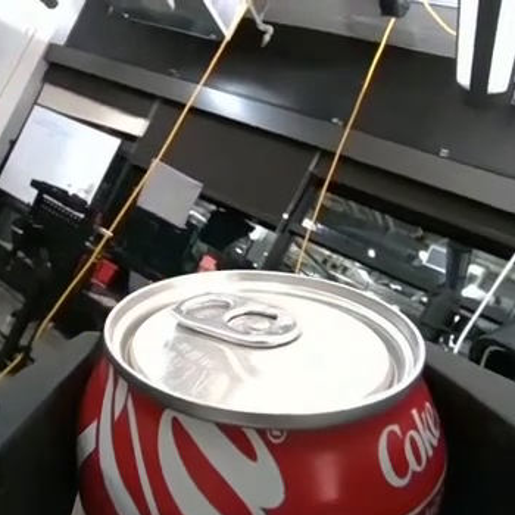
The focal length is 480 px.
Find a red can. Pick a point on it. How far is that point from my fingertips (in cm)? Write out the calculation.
Where the fingertips would meet: at (233, 352), depth ~ 11.0 cm
Red can: at (259, 398), depth ~ 7.0 cm
Forward = object depth - fingertip depth = 7.0 - 11.0 = -4.0 cm
Right of the fingertips ~ 0.0 cm
Down from the fingertips ~ 0.0 cm
Distance = sqrt(forward**2 + right**2 + down**2) = sqrt((-4.0)**2 + 0.0**2 + 0.0**2) = 4.0 cm
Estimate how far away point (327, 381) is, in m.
0.074
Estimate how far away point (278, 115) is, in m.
3.780
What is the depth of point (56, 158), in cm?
440.6
